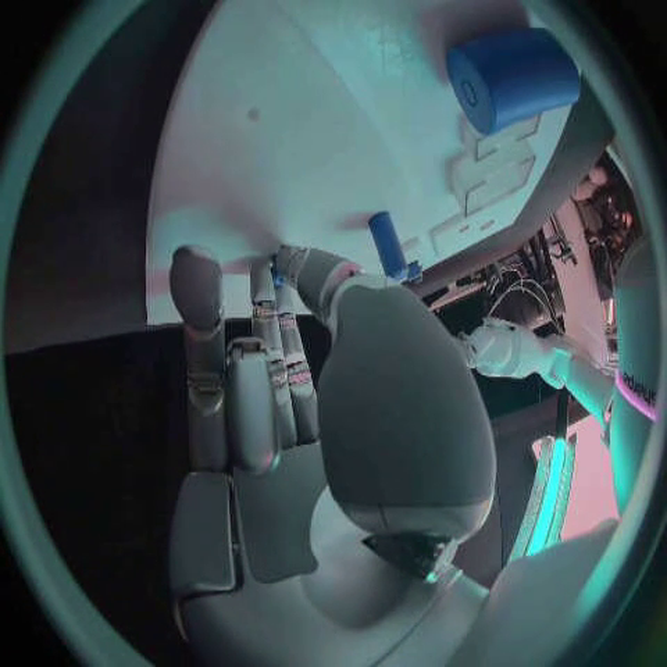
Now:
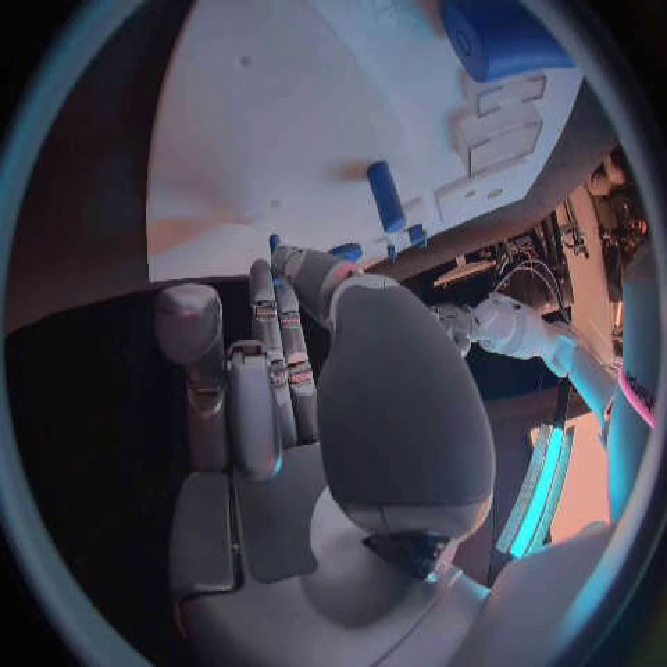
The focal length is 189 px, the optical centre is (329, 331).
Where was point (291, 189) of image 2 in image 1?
[295, 239]
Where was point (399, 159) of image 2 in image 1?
[399, 205]
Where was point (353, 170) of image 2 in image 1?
[356, 220]
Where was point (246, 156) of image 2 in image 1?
[252, 209]
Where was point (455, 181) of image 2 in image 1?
[449, 218]
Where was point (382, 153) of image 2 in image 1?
[384, 203]
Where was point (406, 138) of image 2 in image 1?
[407, 186]
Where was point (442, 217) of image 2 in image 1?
[437, 251]
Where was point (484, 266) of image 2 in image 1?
[475, 287]
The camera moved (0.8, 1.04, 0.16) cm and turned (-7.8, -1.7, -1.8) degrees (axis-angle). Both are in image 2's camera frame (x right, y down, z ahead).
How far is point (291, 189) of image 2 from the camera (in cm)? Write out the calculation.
In image 1: (295, 239)
Lens distortion: too large to triangulate
Depth by eye ≈ 11.4 cm
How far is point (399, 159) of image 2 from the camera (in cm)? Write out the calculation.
In image 1: (399, 205)
Lens distortion: too large to triangulate
Depth by eye ≈ 11.0 cm
